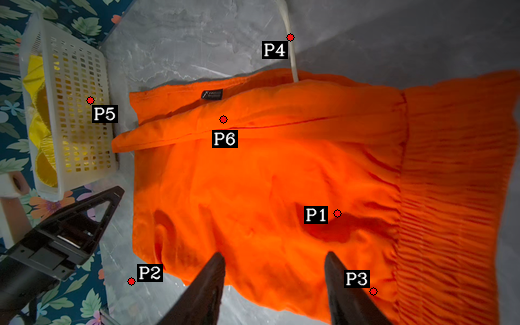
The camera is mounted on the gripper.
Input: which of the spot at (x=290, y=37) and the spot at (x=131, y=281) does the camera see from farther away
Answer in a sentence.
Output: That would be the spot at (x=131, y=281).
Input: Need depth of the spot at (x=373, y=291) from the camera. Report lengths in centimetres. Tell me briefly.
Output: Close to 13.9 centimetres.
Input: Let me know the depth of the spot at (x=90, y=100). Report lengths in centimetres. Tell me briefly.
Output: 39.9 centimetres, roughly.
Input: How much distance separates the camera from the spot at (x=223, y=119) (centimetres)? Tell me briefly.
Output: About 19.8 centimetres from the camera.
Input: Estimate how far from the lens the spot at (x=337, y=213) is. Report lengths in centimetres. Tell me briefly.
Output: Somewhere near 16.4 centimetres.
